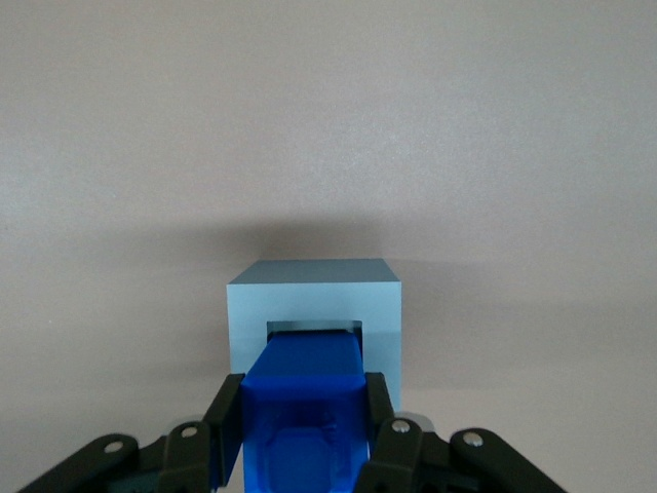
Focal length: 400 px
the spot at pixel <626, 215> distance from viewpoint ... 275 millimeters
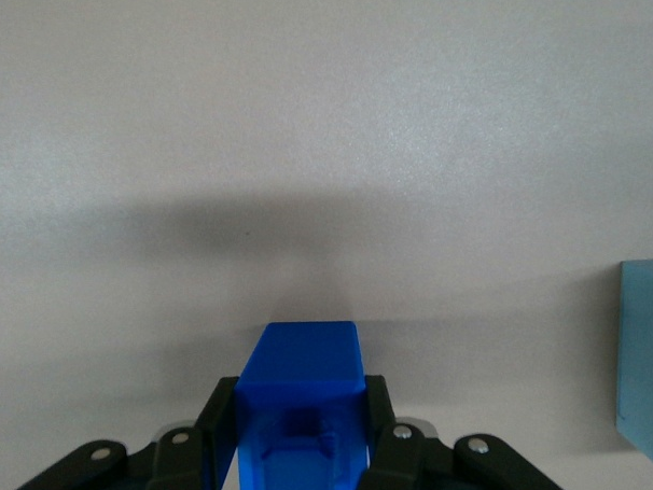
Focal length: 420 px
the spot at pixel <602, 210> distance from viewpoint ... 197 millimeters
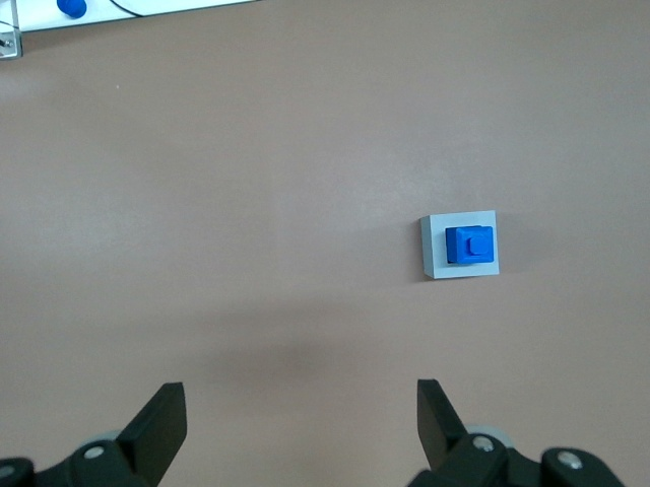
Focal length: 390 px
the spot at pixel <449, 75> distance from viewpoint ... 620 millimeters
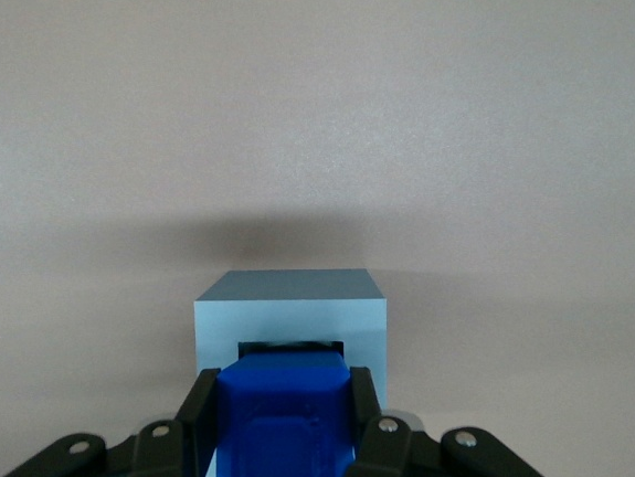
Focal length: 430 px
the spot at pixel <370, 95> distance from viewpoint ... 264 millimeters
